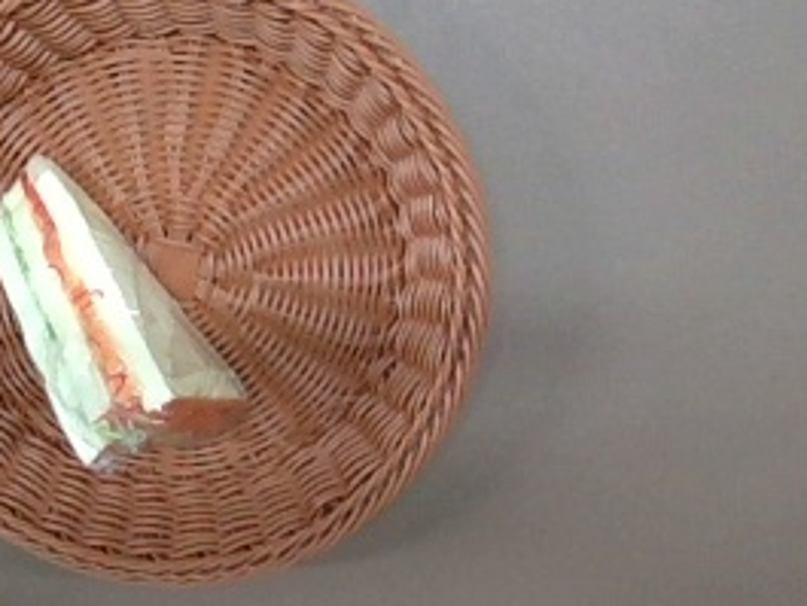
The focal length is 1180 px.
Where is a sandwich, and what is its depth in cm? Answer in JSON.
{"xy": [132, 376], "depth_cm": 47.9}
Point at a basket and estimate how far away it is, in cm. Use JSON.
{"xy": [232, 111], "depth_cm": 55.2}
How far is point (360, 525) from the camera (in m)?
0.564
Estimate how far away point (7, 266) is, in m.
0.534
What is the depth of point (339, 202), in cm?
56.3
